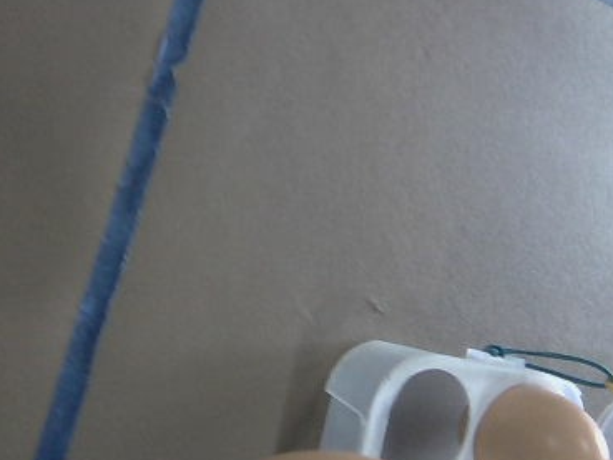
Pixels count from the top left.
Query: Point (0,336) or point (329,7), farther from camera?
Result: point (329,7)
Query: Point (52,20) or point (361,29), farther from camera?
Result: point (361,29)
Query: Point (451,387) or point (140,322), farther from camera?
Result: point (451,387)
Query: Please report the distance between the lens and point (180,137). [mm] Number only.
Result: 259
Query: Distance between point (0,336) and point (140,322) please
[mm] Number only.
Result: 45
